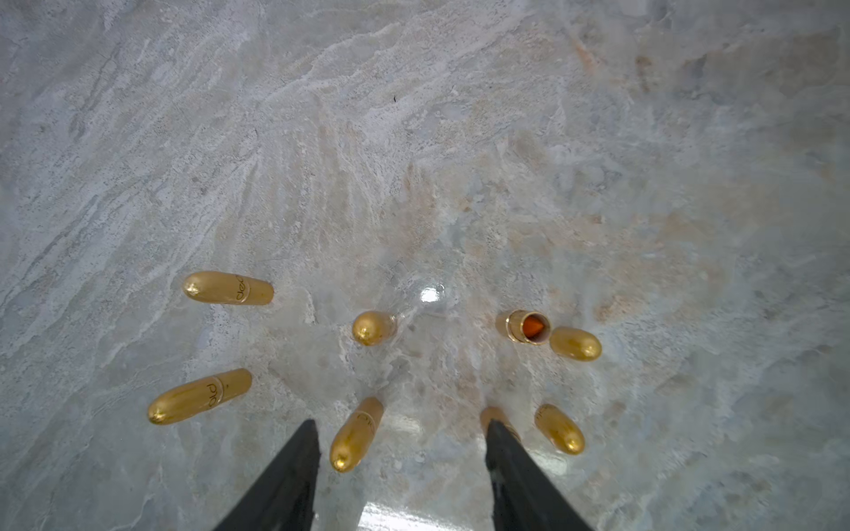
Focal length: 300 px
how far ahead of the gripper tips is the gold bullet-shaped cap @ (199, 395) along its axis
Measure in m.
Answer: 0.064
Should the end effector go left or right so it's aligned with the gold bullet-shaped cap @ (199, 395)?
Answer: left
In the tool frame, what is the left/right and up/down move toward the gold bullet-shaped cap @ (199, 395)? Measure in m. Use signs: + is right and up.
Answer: (-0.125, -0.057)
